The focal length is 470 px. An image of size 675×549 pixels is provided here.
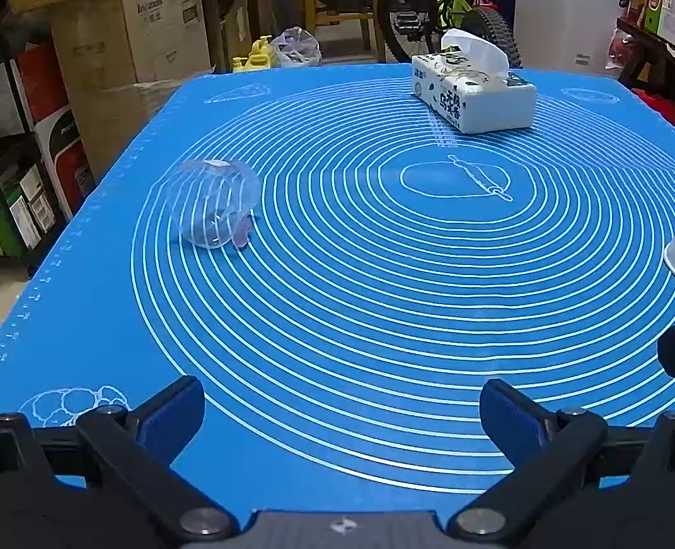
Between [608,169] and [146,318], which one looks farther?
[608,169]

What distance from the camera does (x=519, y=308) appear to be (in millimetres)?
269

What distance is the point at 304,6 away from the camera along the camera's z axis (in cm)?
181.7

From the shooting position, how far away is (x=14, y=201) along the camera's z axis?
3.061 feet

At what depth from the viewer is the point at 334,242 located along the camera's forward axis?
1.071 ft

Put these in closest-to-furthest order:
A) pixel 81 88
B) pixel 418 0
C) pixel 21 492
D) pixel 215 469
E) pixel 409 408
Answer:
1. pixel 21 492
2. pixel 215 469
3. pixel 409 408
4. pixel 81 88
5. pixel 418 0

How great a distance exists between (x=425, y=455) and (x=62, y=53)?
1.16 meters

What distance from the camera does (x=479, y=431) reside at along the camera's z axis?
0.21 meters

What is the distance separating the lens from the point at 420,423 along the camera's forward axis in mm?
218

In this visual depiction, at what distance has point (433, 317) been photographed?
26.8cm

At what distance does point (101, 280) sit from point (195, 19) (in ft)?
3.59

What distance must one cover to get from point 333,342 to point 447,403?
0.07 metres

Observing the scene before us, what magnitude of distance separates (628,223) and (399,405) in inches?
9.86

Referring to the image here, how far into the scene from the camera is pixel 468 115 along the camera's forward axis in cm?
42.9

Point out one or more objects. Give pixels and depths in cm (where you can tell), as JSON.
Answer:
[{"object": "blue mat", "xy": [376, 301], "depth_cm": 28.1}, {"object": "tissue box", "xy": [472, 96], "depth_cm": 41.7}, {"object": "clear plastic cup", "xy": [220, 204]}]

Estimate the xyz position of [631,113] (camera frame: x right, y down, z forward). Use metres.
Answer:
(0.379, -0.207, 0.499)

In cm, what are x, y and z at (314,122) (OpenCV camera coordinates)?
(-2.5, -16.1, 48.3)

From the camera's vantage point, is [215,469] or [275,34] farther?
[275,34]
